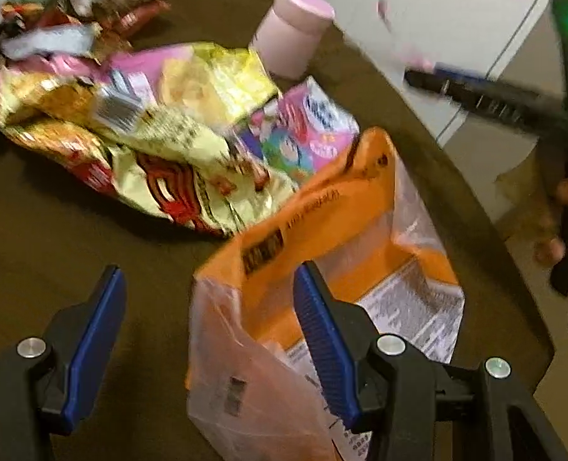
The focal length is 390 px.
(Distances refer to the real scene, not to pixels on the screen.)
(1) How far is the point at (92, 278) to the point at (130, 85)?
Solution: Approx. 100 millimeters
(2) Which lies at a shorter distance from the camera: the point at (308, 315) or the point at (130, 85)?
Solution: The point at (308, 315)
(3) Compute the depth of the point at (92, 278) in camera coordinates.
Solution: Approx. 139 millimeters
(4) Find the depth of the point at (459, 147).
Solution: Approx. 597 millimeters
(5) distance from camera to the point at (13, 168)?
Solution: Approx. 142 millimeters
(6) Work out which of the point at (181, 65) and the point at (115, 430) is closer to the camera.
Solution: The point at (115, 430)
